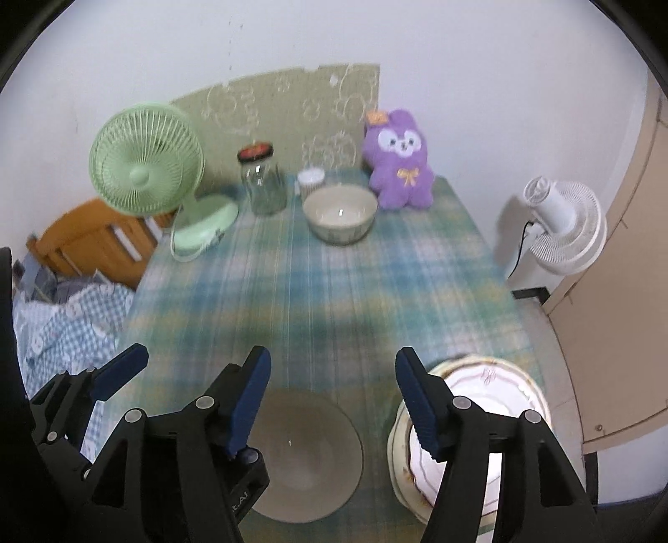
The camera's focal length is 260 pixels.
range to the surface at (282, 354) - 33.4 centimeters
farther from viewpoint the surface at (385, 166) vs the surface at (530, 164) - The surface at (530, 164)
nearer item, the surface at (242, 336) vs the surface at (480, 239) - The surface at (242, 336)
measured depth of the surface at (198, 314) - 38.0 centimeters
